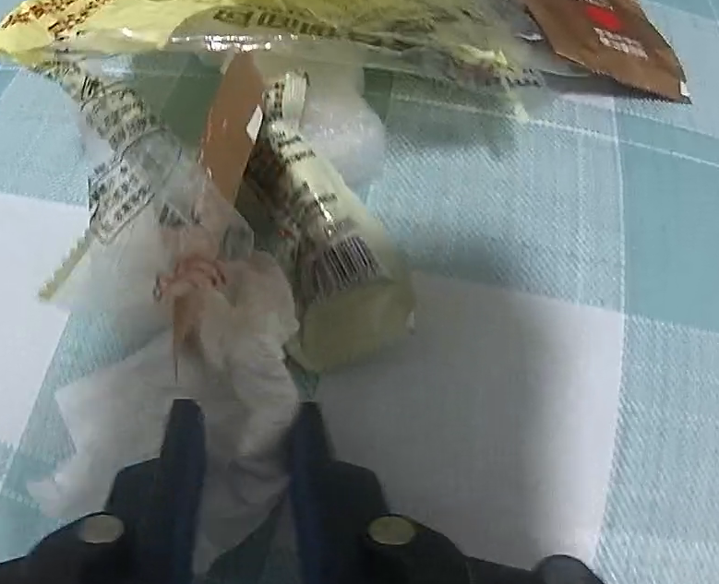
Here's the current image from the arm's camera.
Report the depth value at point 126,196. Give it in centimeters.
9.9

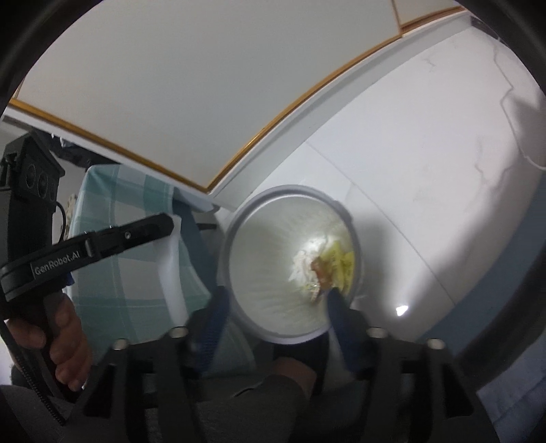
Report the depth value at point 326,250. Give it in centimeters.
42.8

